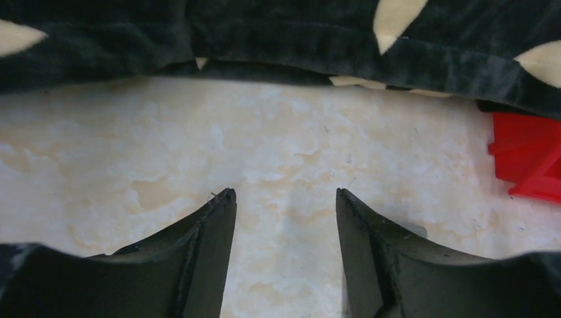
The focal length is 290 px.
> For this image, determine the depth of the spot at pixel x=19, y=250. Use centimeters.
Maybe 3.3cm.
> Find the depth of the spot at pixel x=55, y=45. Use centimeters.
It's 16.9cm away.
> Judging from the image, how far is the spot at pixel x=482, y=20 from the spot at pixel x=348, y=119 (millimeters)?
Approximately 140mm.
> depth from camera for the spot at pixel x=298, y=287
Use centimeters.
25.2cm or so.
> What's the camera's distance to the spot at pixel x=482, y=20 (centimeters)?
Approximately 22.9cm.
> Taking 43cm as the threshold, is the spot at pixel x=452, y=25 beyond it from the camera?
No.
